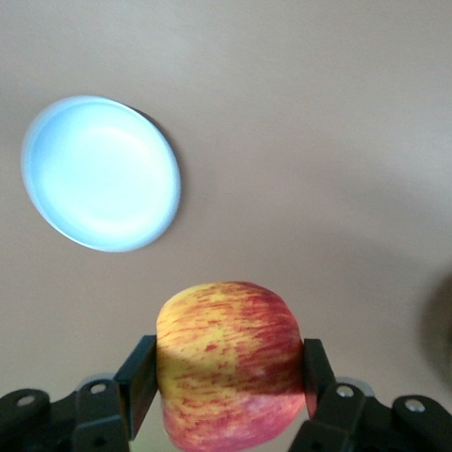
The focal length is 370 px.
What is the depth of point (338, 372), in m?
0.583
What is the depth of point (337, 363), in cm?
57.7
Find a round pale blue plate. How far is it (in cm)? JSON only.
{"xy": [99, 167], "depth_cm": 48.5}
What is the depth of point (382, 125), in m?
0.459
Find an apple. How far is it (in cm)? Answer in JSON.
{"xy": [231, 377], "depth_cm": 12.9}
